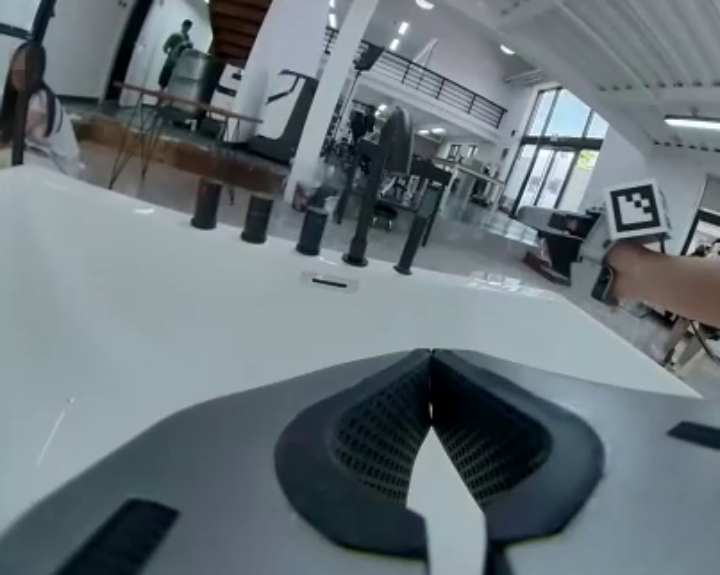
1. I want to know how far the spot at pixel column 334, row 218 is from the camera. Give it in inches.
~107 in
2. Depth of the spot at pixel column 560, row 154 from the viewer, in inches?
~148 in
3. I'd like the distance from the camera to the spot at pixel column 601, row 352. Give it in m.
~0.51 m
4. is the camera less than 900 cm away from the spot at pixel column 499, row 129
Yep
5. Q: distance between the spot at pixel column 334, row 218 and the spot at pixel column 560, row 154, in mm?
~4521 mm
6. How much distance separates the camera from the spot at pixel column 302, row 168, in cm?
~265 cm
